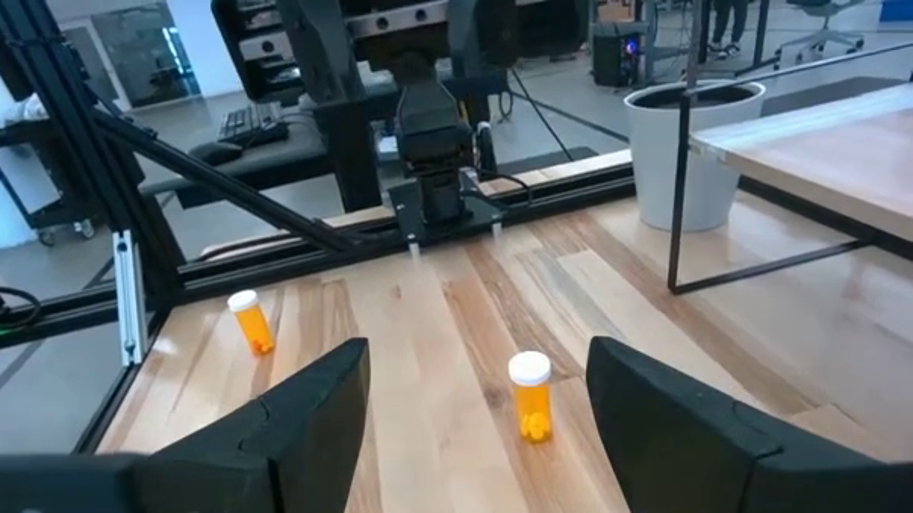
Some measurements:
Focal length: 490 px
Question: Is the small orange bottle near (244, 303)'s pixel x-coordinate greater than half the image width?
Answer: No

Question: If I exchange the positions of the orange medicine bottle near (530, 362) and the small orange bottle near (244, 303), which way does the orange medicine bottle near (530, 362) travel in this photo, left or right?
Answer: Left

Question: Should someone who says the orange medicine bottle near (530, 362) appears left of the gripper in the wrist camera view be corrected?
Answer: Yes

